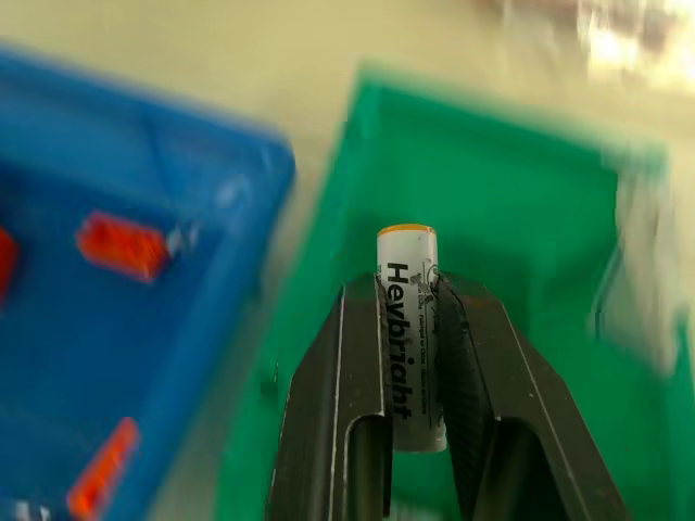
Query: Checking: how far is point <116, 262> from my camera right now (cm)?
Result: About 17.8 centimeters.
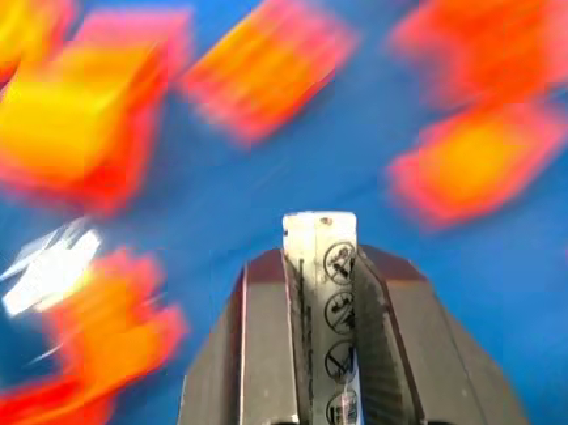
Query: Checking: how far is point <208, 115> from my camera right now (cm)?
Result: About 16.1 centimeters.
